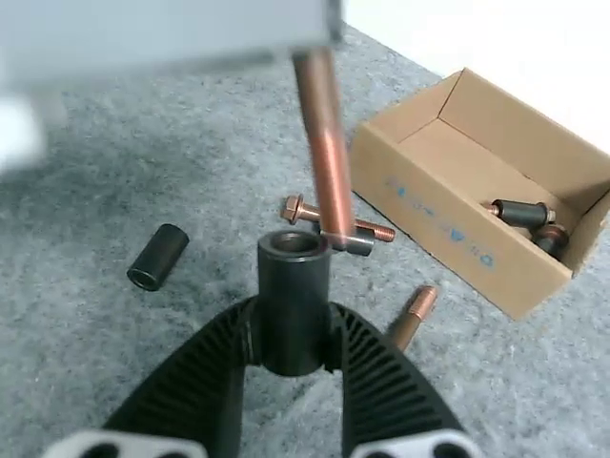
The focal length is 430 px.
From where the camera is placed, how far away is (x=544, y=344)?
258 millimetres

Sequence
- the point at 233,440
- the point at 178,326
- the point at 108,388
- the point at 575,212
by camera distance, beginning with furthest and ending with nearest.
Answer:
the point at 575,212
the point at 178,326
the point at 108,388
the point at 233,440

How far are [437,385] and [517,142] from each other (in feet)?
0.747

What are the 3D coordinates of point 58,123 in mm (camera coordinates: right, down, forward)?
(-172, -71, 288)

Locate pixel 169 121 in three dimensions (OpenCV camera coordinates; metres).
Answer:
(-0.107, -0.078, 0.313)

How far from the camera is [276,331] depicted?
11.2cm

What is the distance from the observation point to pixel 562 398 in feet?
0.776

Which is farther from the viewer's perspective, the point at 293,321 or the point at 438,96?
the point at 438,96

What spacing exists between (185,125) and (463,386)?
0.823ft

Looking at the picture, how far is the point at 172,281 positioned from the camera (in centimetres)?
23.1

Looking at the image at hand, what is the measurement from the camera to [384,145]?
26.7cm

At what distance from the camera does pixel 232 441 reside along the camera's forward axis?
8.9 cm

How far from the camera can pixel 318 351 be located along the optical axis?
0.117 metres

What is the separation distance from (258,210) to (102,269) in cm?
9.6

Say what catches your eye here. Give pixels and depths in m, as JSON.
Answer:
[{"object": "loose sleeve", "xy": [158, 257], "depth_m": 0.225}, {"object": "black sleeve", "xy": [291, 299], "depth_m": 0.108}]

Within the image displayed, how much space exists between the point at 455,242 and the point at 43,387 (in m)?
0.226

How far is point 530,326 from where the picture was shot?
26.5cm

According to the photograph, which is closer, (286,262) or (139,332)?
(286,262)
